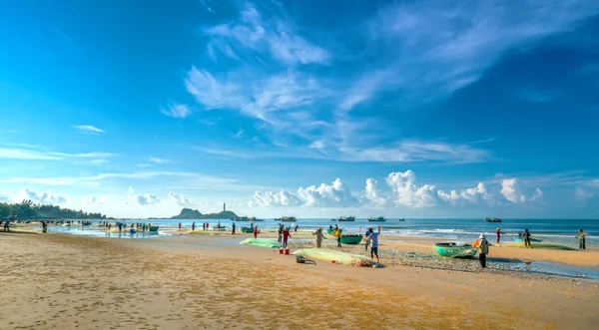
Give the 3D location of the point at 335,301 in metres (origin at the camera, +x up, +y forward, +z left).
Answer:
(-4.52, 11.60, -1.20)

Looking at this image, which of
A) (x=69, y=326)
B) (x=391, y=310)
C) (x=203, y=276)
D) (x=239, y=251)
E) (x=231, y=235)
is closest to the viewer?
(x=69, y=326)

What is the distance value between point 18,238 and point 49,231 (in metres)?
35.1

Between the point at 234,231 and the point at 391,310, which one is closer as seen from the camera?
the point at 391,310

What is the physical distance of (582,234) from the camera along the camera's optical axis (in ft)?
128

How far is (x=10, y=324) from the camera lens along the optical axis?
26.7 ft

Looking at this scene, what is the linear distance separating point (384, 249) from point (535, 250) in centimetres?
1539

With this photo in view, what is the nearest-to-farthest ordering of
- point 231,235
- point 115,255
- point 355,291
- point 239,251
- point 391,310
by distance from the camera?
point 391,310
point 355,291
point 115,255
point 239,251
point 231,235

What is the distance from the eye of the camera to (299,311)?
10258mm

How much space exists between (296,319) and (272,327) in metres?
0.96

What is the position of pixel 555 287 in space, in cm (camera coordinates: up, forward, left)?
(-539, 1540, -1124)

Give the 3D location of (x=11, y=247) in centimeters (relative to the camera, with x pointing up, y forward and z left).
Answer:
(-608, 2573, 2112)

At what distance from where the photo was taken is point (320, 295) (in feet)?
40.9

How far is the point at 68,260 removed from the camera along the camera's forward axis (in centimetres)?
1964

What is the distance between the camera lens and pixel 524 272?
68.0 feet

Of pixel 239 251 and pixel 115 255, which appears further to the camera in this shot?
pixel 239 251

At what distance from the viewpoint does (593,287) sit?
51.8 ft

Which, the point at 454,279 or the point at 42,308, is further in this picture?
the point at 454,279

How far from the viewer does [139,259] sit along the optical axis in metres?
21.5

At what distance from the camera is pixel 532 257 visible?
29469mm

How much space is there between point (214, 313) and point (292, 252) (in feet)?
61.4

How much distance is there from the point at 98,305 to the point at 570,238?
7374 centimetres

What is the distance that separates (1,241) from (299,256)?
27.6m
